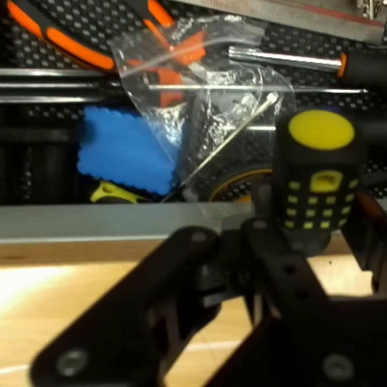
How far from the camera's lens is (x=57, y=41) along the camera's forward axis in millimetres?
275

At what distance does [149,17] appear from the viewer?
10.84 inches

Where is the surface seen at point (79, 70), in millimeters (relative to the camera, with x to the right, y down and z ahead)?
(-77, -85, 287)

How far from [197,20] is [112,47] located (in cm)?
6.2

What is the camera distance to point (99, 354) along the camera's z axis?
0.264ft

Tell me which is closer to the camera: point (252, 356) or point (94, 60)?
point (252, 356)

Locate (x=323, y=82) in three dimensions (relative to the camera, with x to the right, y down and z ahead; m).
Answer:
(0.102, -0.088, 0.300)

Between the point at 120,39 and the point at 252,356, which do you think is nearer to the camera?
the point at 252,356

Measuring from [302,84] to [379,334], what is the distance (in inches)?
10.12

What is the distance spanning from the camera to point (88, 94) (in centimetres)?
28.9

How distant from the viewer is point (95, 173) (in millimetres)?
312

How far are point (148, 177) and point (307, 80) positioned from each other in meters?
0.145

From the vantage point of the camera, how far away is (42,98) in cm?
28.8

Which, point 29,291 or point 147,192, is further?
point 147,192

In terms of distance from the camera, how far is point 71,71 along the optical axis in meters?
0.287

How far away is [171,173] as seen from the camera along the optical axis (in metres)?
0.306

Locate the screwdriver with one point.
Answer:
[320,169]

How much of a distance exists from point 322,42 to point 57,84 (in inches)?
7.55
